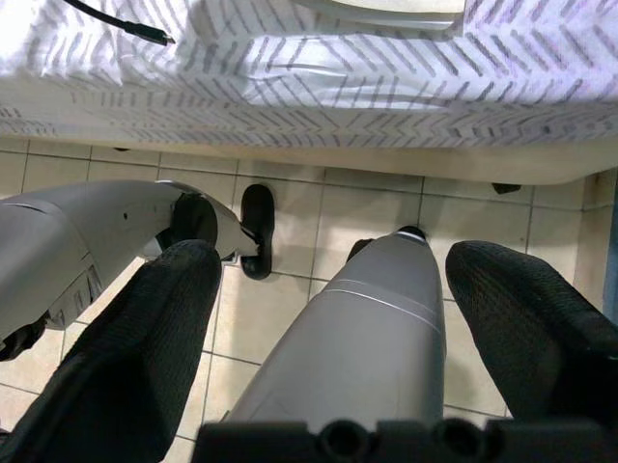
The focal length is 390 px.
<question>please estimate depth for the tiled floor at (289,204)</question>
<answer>Approximately 29.6 in.</answer>
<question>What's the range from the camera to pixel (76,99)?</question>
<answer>Approximately 17.7 in.</answer>
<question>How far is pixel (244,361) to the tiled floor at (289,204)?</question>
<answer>Approximately 13.0 in.</answer>
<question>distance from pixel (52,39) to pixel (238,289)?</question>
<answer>Approximately 20.6 in.</answer>
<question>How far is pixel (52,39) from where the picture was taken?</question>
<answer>Approximately 14.7 in.</answer>
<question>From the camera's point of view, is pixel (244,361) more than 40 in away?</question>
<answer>No.</answer>
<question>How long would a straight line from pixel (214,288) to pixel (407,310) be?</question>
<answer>Approximately 5.2 in.</answer>
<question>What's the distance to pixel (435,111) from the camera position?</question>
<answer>Approximately 12.7 in.</answer>
